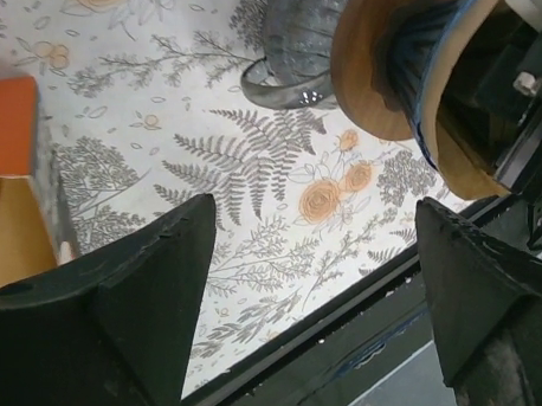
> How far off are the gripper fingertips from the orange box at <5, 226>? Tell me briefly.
Distance from the claw tips to the orange box at <5, 226> is estimated at 14.7 centimetres.
